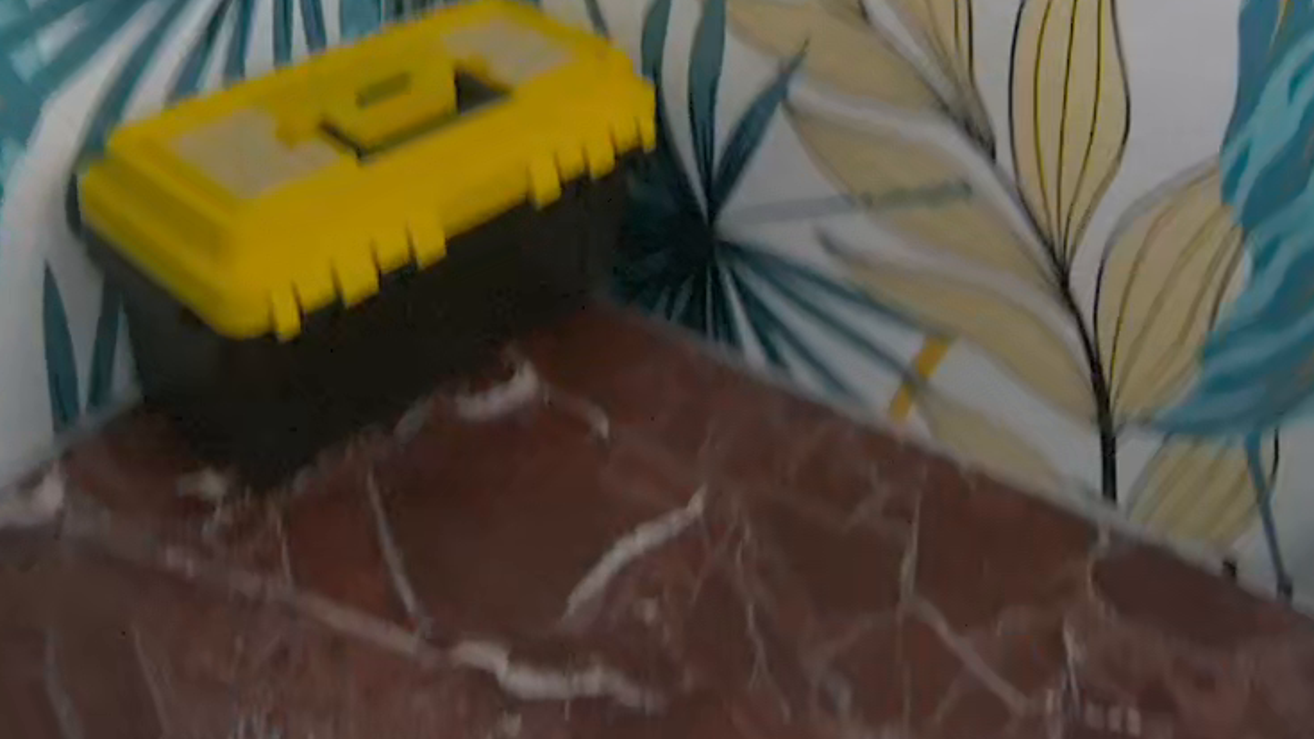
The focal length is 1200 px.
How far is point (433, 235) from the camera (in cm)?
70.1
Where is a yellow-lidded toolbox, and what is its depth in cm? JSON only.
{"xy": [345, 217], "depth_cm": 66.1}
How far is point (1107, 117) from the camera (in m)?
0.71
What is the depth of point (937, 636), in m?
0.67
